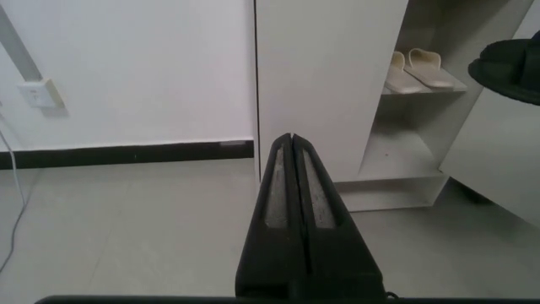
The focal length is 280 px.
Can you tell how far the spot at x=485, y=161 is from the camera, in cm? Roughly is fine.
roughly 57 centimeters

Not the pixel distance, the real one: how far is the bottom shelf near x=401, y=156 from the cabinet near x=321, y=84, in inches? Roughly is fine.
roughly 15 inches

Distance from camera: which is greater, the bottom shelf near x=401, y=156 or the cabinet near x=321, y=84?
the bottom shelf

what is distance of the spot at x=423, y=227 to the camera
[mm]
roughly 709 millimeters

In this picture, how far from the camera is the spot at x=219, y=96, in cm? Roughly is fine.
roughly 76 centimeters

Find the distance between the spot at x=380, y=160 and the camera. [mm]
roughly 699 millimeters

